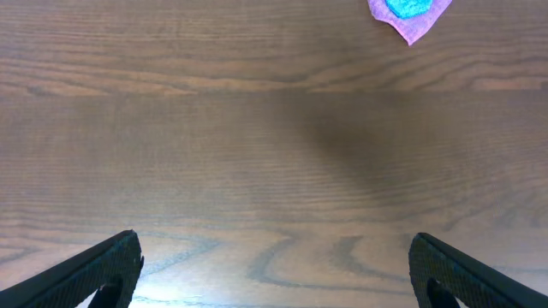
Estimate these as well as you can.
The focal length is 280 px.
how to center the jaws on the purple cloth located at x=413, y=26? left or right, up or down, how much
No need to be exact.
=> 20 cm right, then 7 cm up
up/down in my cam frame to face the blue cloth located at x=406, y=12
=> Up
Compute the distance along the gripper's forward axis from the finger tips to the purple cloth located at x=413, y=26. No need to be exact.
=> 35 cm
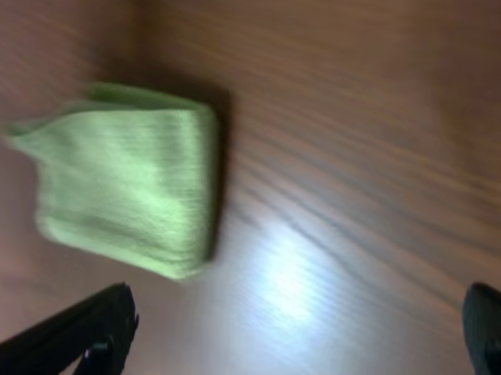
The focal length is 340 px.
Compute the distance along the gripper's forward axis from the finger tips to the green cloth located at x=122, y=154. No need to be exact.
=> 16 cm
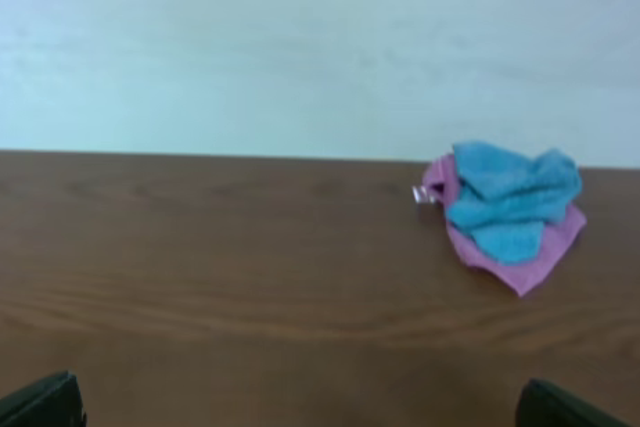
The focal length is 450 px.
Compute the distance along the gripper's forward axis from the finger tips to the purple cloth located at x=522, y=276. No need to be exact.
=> 33 cm
